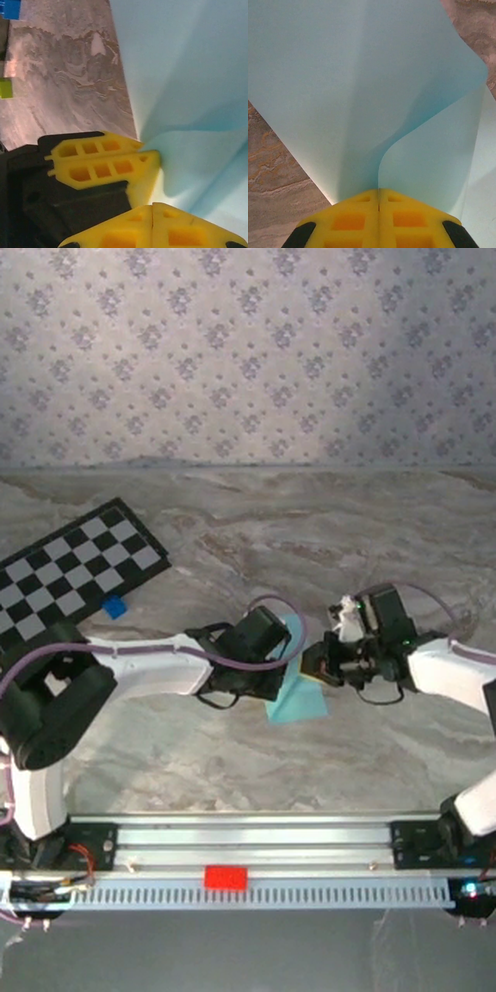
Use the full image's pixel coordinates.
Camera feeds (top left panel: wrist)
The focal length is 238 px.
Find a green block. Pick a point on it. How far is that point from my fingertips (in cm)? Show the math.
Where the fingertips would meet: pixel (152, 216), depth ≈ 9.3 cm
Green block: pixel (2, 88), depth ≈ 41.5 cm
Forward = object depth - fingertip depth = 41.5 - 9.3 = 32.2 cm
Right of the fingertips ≈ -26.2 cm
Down from the fingertips ≈ -10.3 cm
Distance = √(forward² + right² + down²) = √(32.2² + (-26.2)² + (-10.3)²) = 42.8 cm
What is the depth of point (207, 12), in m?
0.111
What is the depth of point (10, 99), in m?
0.452
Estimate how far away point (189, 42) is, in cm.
12.2
